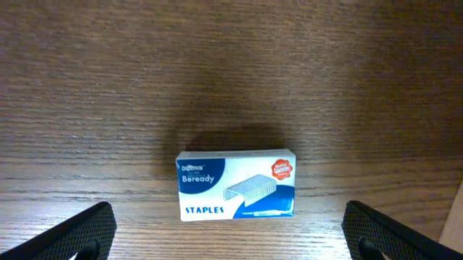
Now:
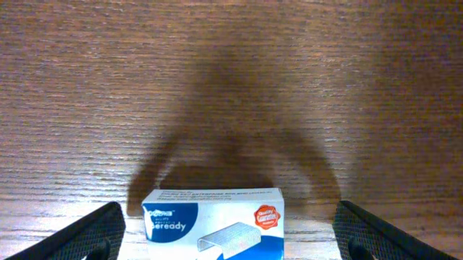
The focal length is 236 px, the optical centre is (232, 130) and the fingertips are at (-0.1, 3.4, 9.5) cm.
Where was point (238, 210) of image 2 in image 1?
[258, 164]
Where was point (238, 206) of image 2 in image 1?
[258, 161]
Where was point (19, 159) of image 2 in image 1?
[55, 126]
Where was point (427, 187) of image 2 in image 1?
[403, 148]
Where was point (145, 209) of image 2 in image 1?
[177, 165]
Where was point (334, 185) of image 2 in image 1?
[332, 147]
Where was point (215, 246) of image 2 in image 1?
[238, 195]
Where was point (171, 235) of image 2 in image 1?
[201, 187]
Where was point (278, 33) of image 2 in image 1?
[290, 18]
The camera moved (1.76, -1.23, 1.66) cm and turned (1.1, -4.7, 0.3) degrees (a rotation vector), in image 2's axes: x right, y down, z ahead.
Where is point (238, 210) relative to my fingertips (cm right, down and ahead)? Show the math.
Match in image 1: (258, 164)
Lens distortion: small
With the camera's turn undone = (258, 164) rotated by (-1.1, 4.7, -0.3) degrees = (278, 169)
Shift in y = 169 − 210 = -41 px
Pixels from centre = 169 − 130 = 39 px
Depth = (focal length × move down − pixels from centre × move ahead) ÷ shift = (236 × (-1.23) − 39 × 1.66) ÷ (-41) = (-290.28 − 64.74) ÷ (-41) = -355.02 ÷ (-41) = 8.7 cm
Right of the camera = (x − centre x) × depth ÷ focal length = (238 − 232) × 8.7 ÷ 236 = 0.2 cm
Down from the camera = (y − centre y) × depth ÷ focal length = (210 − 130) × 8.7 ÷ 236 = 2.9 cm
Offset = (right, down, depth) − fingertips = (0.2, 2.9, 8.7) − (-0.1, 3.4, 9.5) = (0.3, -0.5, -0.8) cm
Would the fingertips close on that exact spot? yes
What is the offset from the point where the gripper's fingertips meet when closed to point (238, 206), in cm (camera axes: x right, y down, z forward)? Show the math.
Match in image 1: (258, 161)
Lens distortion: small
With the camera's turn undone = (258, 161) rotated by (-1.1, 4.7, -0.3) degrees = (278, 166)
Shift in x = 278 − 238 = 40 px
Pixels from centre = 278 − 232 = 46 px
Depth = (focal length × move right − pixels from centre × move ahead) ÷ shift = (236 × 1.76 − 46 × 1.66) ÷ 40 = (415.36 − 76.36) ÷ 40 = 339 ÷ 40 = 8.5 cm
Right of the camera = (x − centre x) × depth ÷ focal length = (238 − 232) × 8.5 ÷ 236 = 0.2 cm
Down from the camera = (y − centre y) × depth ÷ focal length = (206 − 130) × 8.5 ÷ 236 = 2.7 cm
Offset = (right, down, depth) − fingertips = (0.2, 2.7, 8.5) − (-0.1, 3.4, 9.5) = (0.3, -0.7, -1.0) cm
Would the fingertips close on that exact spot? maybe
